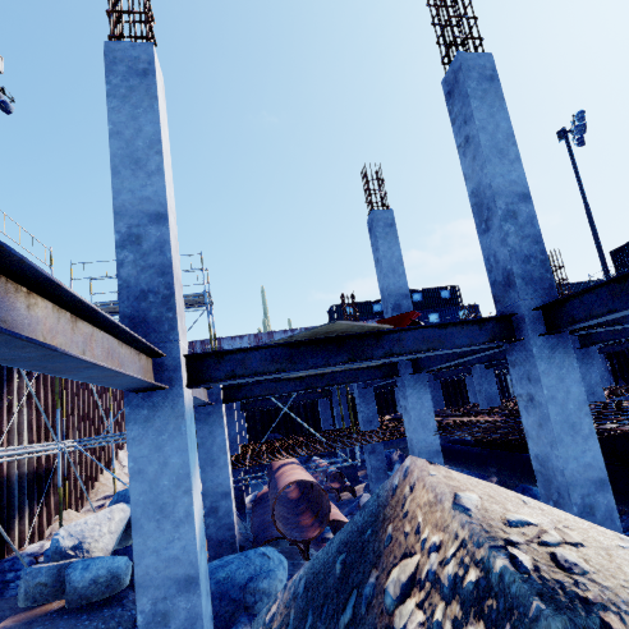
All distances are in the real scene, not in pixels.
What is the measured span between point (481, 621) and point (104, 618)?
7.30 metres

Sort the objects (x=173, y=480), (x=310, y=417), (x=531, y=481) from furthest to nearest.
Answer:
(x=310, y=417), (x=531, y=481), (x=173, y=480)

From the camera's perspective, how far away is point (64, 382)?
1552 centimetres

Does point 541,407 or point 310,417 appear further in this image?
point 310,417

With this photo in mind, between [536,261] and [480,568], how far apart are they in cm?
509

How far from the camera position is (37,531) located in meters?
12.5

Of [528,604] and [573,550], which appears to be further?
[573,550]

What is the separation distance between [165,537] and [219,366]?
6.09 ft

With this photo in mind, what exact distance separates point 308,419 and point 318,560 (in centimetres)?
2686

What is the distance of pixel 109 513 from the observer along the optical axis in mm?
8748

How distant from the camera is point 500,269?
18.9 feet

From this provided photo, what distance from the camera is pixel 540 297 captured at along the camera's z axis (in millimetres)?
5450

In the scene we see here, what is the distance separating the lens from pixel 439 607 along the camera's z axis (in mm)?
1563

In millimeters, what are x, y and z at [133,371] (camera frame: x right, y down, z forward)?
(-1654, 535, 3872)

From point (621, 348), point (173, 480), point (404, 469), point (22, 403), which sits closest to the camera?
point (404, 469)

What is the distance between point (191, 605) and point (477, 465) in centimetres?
890

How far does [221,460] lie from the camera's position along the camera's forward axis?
9089 millimetres

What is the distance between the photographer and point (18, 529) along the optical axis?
11621 millimetres

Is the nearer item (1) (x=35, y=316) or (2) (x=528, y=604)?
(2) (x=528, y=604)

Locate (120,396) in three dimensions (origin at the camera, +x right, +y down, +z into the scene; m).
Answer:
(-9.76, 4.24, 21.33)

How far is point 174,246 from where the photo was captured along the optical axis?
17.2ft

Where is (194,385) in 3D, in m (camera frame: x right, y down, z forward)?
(-1.34, 0.82, 4.73)

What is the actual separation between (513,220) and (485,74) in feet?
8.00
